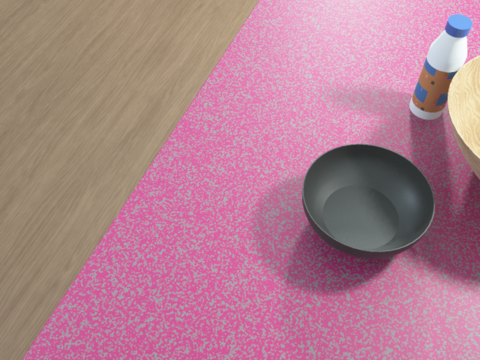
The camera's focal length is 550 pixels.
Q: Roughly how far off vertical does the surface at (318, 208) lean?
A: Approximately 55°.
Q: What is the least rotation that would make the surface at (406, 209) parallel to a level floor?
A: Approximately 38°.
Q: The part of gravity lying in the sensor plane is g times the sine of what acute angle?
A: Approximately 36°.
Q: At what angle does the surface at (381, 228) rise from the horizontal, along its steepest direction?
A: Approximately 0°.
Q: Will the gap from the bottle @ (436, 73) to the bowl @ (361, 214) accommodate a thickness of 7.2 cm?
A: Yes.
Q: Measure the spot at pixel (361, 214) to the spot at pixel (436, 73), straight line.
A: Approximately 21.6 cm.
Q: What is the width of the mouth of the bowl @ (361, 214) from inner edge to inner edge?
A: Approximately 15.2 cm.
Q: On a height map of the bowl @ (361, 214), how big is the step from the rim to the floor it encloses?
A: Approximately 4.8 cm.
